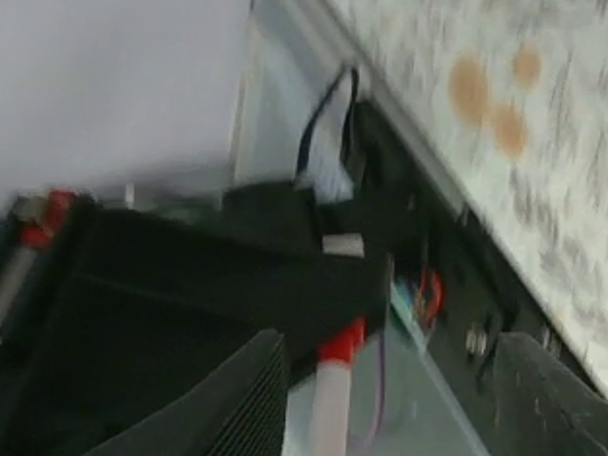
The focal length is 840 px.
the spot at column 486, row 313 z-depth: 483 mm.
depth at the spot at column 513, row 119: 433 mm.
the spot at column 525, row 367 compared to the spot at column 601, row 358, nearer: The spot at column 525, row 367.
